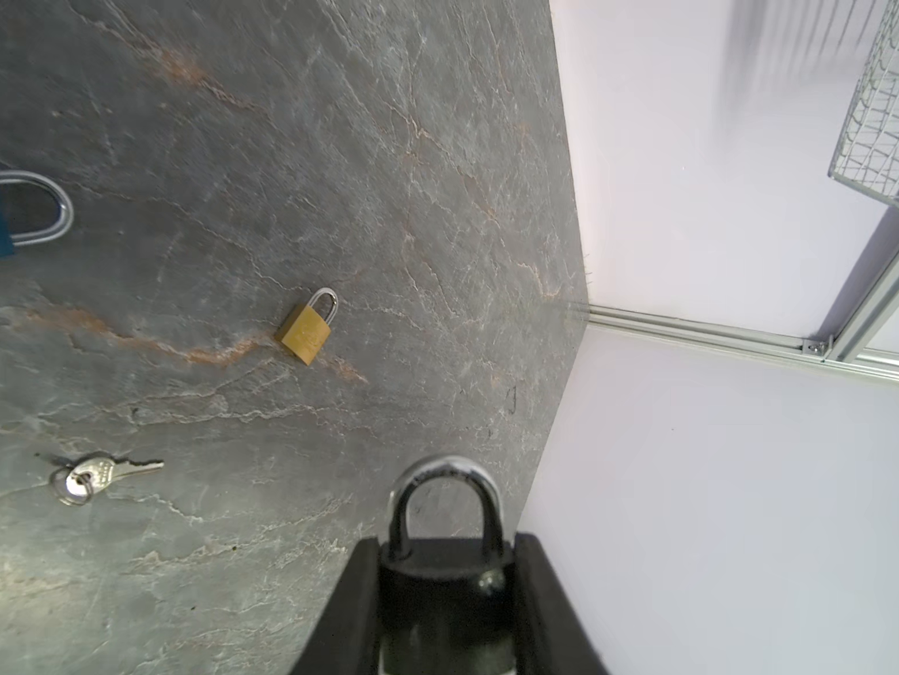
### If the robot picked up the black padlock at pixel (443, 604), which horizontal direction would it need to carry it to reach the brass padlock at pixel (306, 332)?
left

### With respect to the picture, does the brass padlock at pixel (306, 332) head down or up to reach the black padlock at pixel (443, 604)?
down

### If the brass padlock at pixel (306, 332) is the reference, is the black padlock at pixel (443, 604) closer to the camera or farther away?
closer

